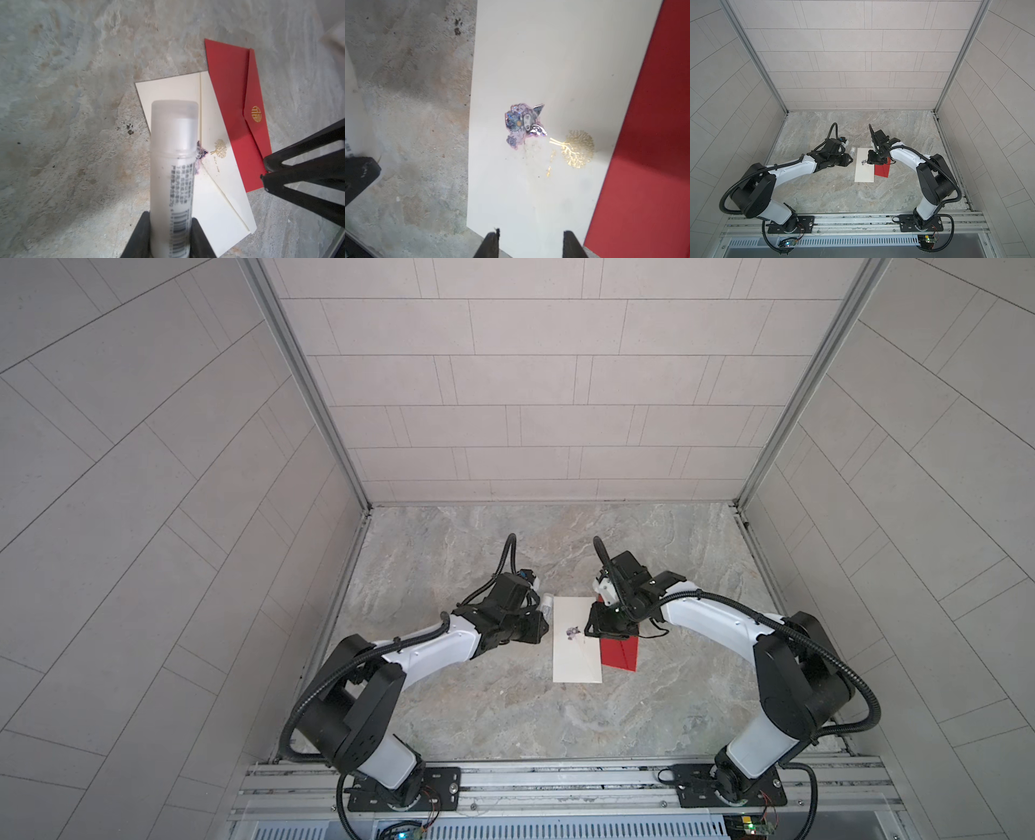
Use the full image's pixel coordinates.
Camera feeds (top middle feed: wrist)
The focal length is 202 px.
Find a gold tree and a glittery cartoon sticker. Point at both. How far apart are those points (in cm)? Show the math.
Gold tree: pixel (578, 148), depth ≈ 13.2 cm
Glittery cartoon sticker: pixel (524, 124), depth ≈ 14.7 cm
Difference in the image plane ≈ 3.8 cm
Depth difference = 14.7 − 13.2 = 1.5 cm
Straight-line distance = √(difference in the image plane² + depth difference²) = √(3.8² + 1.5²) = 4.1 cm
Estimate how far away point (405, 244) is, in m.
0.281
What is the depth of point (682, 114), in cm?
10.4
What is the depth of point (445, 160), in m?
0.200
